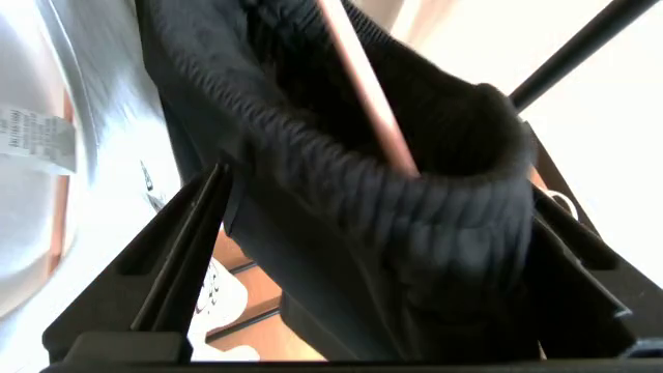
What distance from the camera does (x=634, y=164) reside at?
3.666 feet

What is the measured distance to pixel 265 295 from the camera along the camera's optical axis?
3.566 ft

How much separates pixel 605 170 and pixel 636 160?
10.7 centimetres

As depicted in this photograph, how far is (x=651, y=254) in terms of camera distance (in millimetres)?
1130

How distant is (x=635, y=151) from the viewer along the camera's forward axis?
110.7 centimetres

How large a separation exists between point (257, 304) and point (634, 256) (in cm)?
131.1

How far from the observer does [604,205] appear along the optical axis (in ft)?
4.07

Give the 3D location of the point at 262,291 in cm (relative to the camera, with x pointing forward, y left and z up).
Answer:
(108.9, 20.7, -34.3)

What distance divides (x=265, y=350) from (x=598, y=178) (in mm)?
1334

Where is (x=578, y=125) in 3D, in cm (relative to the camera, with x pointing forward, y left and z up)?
(126.8, -96.7, 23.0)

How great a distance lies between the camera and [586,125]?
123.9 centimetres

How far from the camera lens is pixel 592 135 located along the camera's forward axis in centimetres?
123.0

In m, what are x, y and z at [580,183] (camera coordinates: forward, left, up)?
(1.308, -1.005, 0.008)

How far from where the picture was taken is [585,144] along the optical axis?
1257 millimetres

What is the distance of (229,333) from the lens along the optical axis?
39.95 inches
